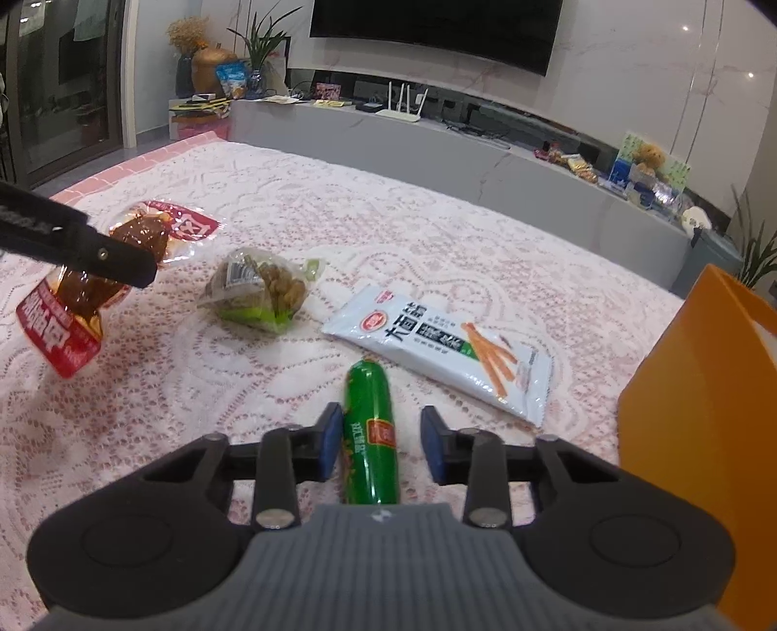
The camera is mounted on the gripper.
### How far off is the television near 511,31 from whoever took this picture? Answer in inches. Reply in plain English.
Relative to the camera, the television near 511,31 sits at a depth of 44.0 inches.

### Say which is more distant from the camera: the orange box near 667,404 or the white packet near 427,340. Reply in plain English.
Depth comparison of the orange box near 667,404 and the white packet near 427,340: the farther is the white packet.

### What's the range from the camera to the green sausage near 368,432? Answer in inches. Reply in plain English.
The camera is separated from the green sausage near 368,432 by 5.3 inches.

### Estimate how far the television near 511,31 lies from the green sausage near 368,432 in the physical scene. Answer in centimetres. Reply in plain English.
Measured in 3D, the distance from the green sausage near 368,432 to the television near 511,31 is 174.6 centimetres.

